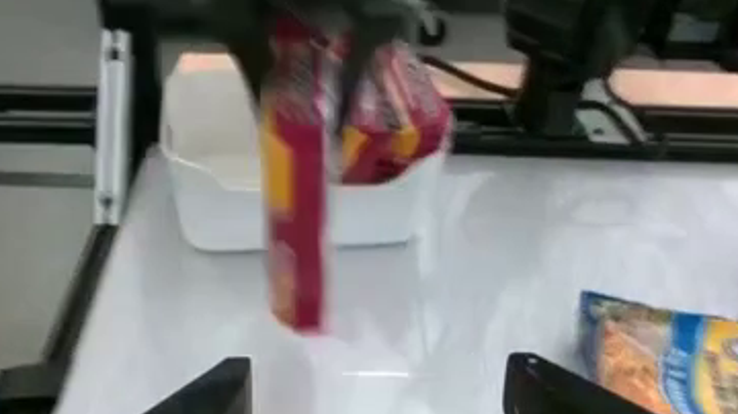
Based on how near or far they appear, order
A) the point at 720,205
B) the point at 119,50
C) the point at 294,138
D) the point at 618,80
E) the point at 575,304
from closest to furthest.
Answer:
the point at 294,138, the point at 575,304, the point at 119,50, the point at 720,205, the point at 618,80

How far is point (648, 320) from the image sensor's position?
1.361 ft

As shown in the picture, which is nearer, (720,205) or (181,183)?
(181,183)

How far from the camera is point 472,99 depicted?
652 millimetres

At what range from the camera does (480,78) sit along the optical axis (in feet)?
2.270

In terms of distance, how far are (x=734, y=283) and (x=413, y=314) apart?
0.793 feet

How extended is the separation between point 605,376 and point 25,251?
5.334 ft

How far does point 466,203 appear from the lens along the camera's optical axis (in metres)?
0.545

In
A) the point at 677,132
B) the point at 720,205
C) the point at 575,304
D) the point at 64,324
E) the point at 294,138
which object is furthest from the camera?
the point at 677,132

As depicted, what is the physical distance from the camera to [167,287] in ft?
1.446

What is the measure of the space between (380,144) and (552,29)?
19.3cm

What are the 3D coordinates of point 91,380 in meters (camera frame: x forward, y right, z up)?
(0.374, -0.166, -0.103)

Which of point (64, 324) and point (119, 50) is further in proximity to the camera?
point (119, 50)

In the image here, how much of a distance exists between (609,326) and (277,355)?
201mm

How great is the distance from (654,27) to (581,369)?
9.043 ft

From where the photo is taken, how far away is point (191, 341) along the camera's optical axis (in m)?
0.405

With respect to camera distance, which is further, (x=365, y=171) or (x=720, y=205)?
(x=720, y=205)

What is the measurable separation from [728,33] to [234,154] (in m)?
2.895

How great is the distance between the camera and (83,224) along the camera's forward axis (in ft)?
5.718

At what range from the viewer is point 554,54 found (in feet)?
1.835

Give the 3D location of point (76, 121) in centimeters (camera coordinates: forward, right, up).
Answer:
(57.2, -25.8, 7.5)

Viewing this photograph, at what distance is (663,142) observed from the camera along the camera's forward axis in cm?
61.5

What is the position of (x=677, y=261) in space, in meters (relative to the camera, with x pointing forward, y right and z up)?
(0.511, 0.228, -0.042)
